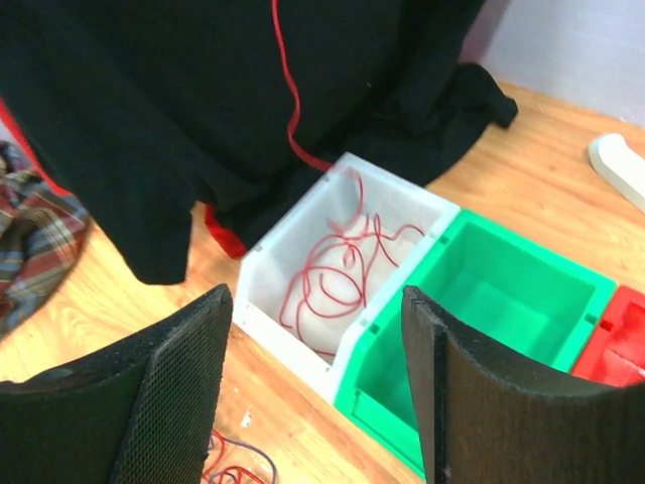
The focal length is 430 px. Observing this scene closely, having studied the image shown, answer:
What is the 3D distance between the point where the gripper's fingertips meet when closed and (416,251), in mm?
198

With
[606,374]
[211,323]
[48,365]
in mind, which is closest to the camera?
[211,323]

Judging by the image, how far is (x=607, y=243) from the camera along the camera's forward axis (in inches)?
15.16

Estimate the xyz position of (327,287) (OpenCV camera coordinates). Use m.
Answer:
(0.005, 0.044, 0.419)

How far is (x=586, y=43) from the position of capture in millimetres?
424

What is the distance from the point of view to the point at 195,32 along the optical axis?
269mm

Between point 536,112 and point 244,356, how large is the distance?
41.4cm

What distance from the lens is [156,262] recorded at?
0.317m

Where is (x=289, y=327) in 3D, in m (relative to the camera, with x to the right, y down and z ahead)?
(-0.030, 0.079, 0.402)

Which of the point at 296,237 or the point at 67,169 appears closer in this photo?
the point at 67,169

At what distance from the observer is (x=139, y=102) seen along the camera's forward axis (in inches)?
10.23

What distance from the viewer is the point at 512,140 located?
0.471m

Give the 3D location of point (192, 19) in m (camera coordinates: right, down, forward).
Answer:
(-0.078, -0.134, 0.262)

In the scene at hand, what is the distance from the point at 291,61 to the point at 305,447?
30.5 cm

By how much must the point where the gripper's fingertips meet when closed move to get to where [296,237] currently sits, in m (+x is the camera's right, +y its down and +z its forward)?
(-0.021, -0.023, 0.239)

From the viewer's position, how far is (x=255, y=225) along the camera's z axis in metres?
0.436

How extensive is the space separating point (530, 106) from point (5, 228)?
0.588 m

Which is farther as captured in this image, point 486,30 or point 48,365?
point 486,30

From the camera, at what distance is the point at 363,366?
309mm

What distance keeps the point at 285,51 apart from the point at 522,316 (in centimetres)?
28.8

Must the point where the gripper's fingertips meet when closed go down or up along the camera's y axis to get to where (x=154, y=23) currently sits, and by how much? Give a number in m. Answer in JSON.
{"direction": "up", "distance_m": 0.145}

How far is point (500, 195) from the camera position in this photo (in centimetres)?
43.7

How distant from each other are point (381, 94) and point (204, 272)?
10.84 inches

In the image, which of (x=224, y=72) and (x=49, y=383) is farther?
(x=224, y=72)

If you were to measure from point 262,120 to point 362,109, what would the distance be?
6.24 inches

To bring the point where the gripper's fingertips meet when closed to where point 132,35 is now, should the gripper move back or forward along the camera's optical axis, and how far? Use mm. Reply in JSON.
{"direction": "forward", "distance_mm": 99}

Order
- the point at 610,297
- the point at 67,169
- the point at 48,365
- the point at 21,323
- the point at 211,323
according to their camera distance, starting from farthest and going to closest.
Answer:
the point at 21,323
the point at 48,365
the point at 610,297
the point at 67,169
the point at 211,323
